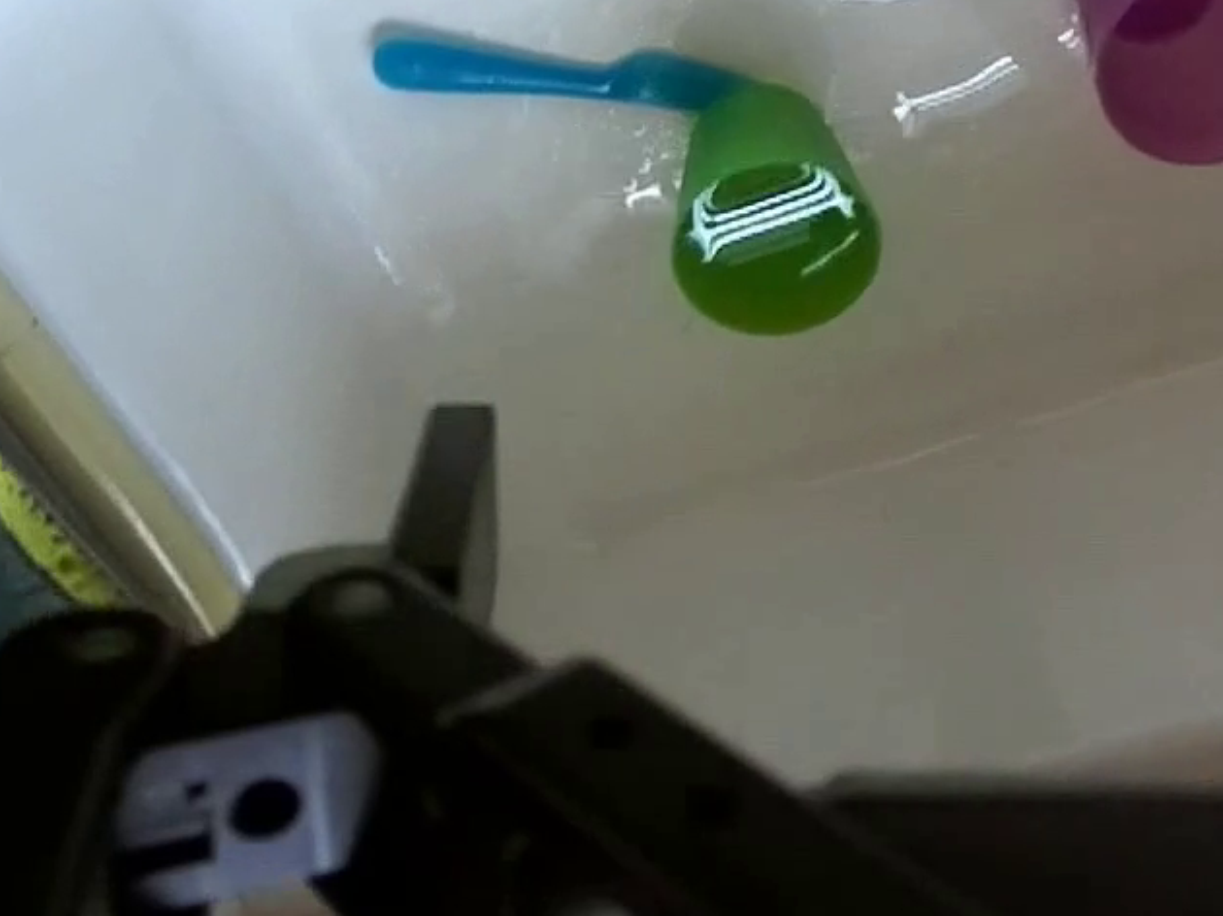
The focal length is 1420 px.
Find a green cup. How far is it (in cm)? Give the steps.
Position in the image: (777, 220)
Edges: (766, 335), (795, 94)
Size in the image = √((795 - 766)² + (335 - 94)²) = 243 px
Physical size ≈ 9.4 cm
Distance from the camera = focal length · physical size / size in the image = 1420 · 9.4 / 243 = 54.9 cm
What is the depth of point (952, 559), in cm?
62.3
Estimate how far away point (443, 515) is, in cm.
13.1
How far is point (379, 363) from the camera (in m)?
0.634
